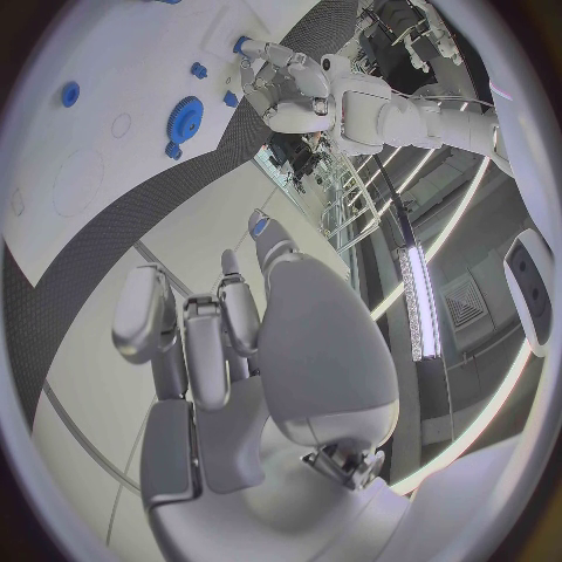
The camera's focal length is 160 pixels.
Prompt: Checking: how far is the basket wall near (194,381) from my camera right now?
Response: basket wall not visible

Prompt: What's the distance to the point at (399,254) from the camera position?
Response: 55.0 cm

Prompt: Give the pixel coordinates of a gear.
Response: (185,118)

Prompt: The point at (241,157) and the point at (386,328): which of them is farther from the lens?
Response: the point at (386,328)

